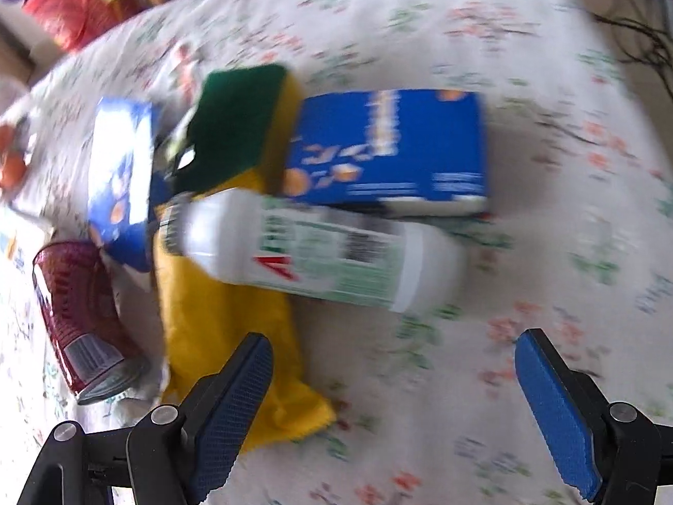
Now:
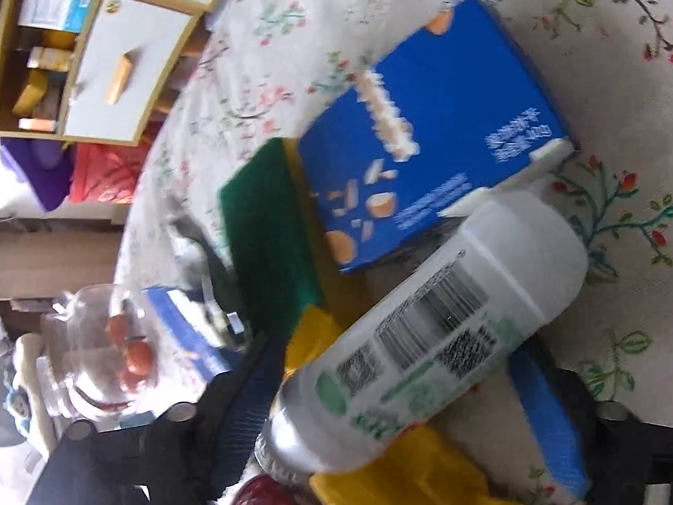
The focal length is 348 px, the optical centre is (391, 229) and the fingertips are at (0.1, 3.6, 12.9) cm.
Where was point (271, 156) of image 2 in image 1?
[265, 80]
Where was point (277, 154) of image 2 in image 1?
[272, 82]
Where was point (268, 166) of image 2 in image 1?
[259, 83]
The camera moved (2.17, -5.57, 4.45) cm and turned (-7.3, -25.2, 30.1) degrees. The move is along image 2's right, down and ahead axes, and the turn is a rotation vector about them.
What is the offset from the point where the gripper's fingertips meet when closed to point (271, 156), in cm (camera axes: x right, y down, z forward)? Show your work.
Match in image 1: (265, 80)
Lens distortion: too large to triangulate
Estimated depth: about 14.8 cm
Right of the camera: about -5.4 cm
Down from the camera: about -3.3 cm
From the fingertips = (right, down, depth) - fingertips = (-5.4, -3.3, 14.8) - (0.1, 3.6, 12.9) = (-5.5, -6.9, 1.9) cm
If I closed now, would that point be between the fingertips? no
